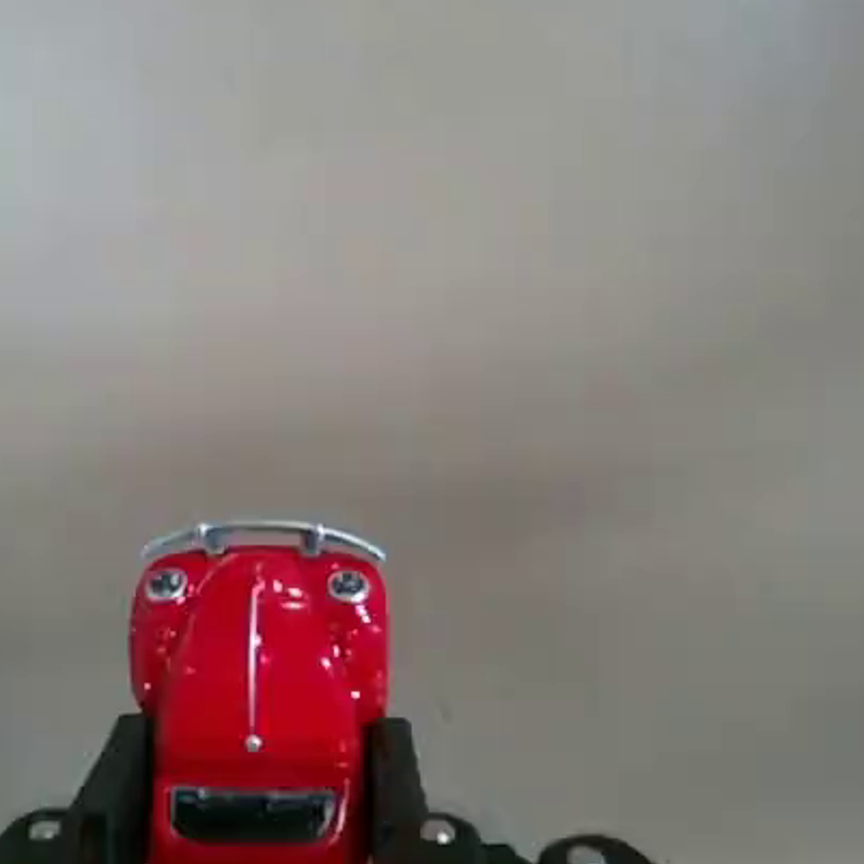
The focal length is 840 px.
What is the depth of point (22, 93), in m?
0.284
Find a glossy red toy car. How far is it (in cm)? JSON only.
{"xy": [257, 632], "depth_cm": 14.1}
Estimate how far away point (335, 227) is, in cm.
30.5
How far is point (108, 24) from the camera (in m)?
0.281
